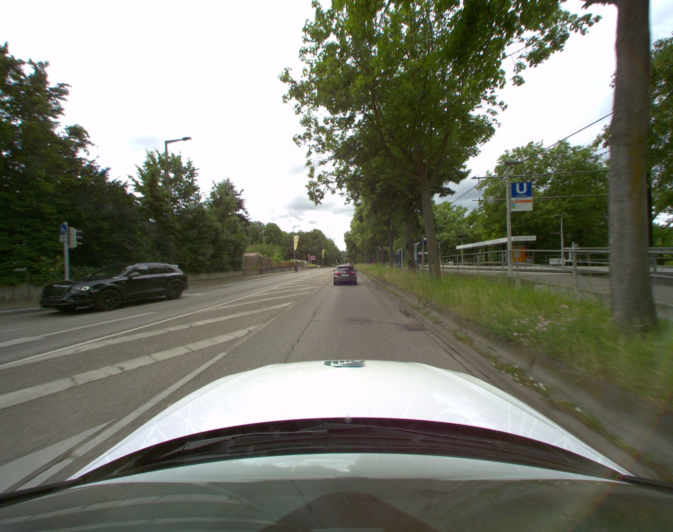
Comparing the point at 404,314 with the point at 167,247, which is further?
the point at 167,247

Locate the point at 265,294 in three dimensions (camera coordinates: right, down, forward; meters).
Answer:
(-3.97, 1.54, 13.18)

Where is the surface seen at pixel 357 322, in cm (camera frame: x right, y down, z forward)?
(44, 149, 655)

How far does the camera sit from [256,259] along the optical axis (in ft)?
126

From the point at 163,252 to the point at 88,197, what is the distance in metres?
6.45

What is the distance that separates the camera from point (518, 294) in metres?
5.11

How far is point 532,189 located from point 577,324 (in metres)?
7.71

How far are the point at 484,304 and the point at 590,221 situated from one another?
1169 inches

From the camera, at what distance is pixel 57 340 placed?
16.8 ft

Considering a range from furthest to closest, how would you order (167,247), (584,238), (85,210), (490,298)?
(584,238) > (167,247) > (85,210) > (490,298)

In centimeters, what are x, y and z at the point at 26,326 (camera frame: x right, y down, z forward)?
(-806, 156, 645)

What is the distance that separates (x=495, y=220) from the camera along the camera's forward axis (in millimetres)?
31677

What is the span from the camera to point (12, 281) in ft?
33.9

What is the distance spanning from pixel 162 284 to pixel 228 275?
1827 centimetres

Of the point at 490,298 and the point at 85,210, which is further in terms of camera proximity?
the point at 85,210

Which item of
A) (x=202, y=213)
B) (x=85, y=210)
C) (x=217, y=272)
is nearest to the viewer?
(x=85, y=210)

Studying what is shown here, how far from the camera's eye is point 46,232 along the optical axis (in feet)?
36.2

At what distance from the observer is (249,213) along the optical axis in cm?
3552

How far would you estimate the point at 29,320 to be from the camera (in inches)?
280

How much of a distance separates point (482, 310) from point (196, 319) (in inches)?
278

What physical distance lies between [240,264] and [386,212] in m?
19.6

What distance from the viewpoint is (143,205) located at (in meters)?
16.8

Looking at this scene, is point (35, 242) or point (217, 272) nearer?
point (35, 242)
